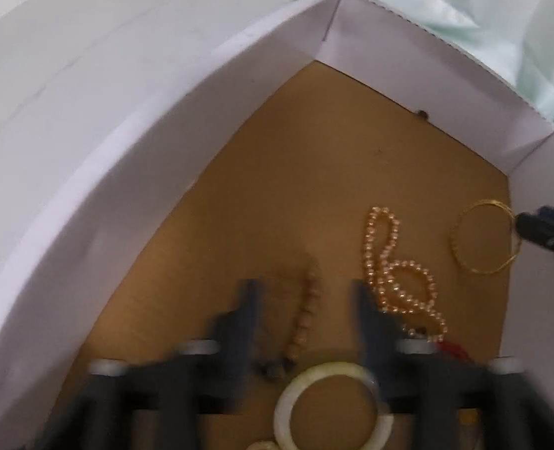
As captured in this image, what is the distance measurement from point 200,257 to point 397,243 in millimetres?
151

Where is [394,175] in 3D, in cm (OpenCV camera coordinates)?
(10.7, -4.5, 26.7)

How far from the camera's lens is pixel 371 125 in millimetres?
291

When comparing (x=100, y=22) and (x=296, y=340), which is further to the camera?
(x=100, y=22)

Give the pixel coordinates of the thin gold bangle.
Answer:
(486, 236)

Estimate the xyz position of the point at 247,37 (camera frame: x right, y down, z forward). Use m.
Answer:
(-0.021, -0.116, 0.167)

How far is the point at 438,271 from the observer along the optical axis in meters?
0.23

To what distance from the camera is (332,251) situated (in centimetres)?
22.2

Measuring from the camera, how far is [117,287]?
0.18 meters

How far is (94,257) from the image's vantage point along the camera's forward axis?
0.449 ft

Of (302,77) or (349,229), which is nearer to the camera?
(349,229)

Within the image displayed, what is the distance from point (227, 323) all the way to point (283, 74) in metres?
0.25

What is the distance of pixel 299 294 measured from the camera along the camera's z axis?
20.3 cm

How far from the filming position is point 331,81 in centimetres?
30.9

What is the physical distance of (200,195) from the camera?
0.22 meters

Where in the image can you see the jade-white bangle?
(334, 416)

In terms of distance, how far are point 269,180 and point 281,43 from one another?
11.0 cm

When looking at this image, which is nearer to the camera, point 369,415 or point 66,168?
point 369,415

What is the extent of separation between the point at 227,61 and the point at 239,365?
15.3 cm
